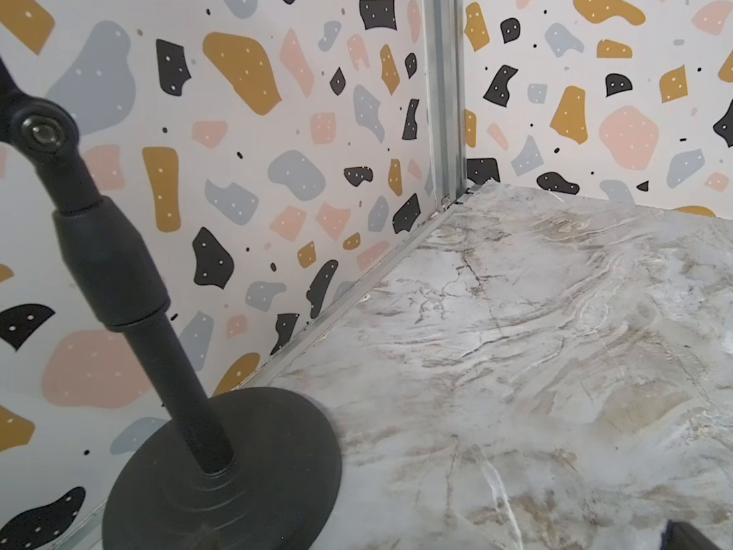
between the black stand at (234, 492) and the spot at (366, 285) which is further from camera
The spot at (366, 285) is further.
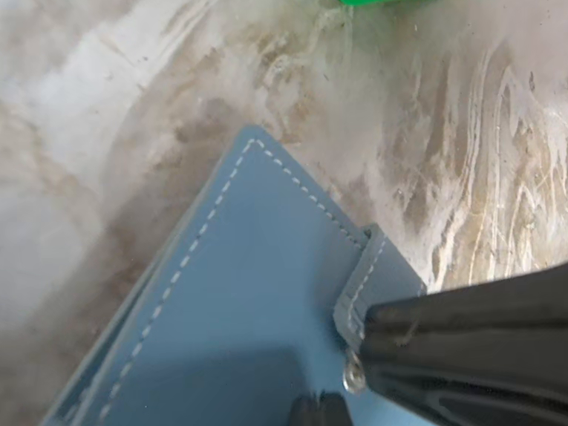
between the spot at (129, 106) and the spot at (535, 355) which is further from camera
The spot at (129, 106) is further.
